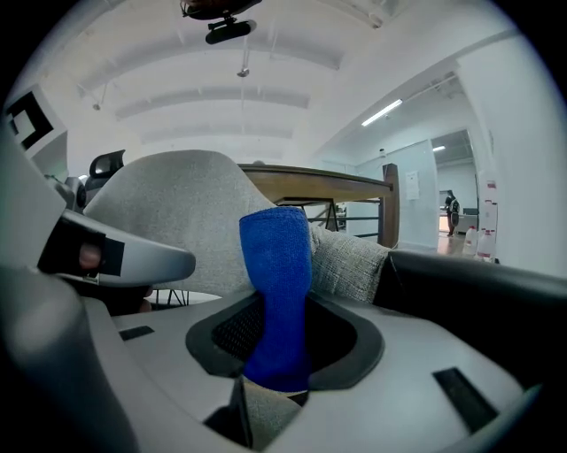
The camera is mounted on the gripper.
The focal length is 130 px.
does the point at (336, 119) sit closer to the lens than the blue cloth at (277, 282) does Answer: No.
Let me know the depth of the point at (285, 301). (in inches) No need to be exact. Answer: I'd estimate 3 inches.
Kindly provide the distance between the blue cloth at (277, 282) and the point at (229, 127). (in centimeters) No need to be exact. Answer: Best guess: 488 centimeters.
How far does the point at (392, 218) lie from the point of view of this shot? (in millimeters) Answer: Maybe 1340 millimeters.
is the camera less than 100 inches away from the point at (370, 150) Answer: No.
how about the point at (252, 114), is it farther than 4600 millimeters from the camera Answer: No.
